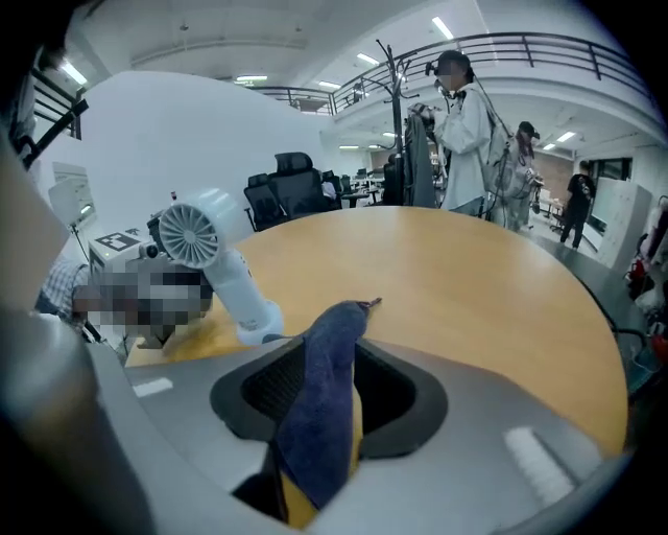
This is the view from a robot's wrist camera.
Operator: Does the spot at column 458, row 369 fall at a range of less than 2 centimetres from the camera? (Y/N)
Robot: N
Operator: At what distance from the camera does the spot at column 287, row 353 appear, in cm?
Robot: 8.3 centimetres
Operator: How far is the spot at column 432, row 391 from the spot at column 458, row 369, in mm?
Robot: 27 millimetres
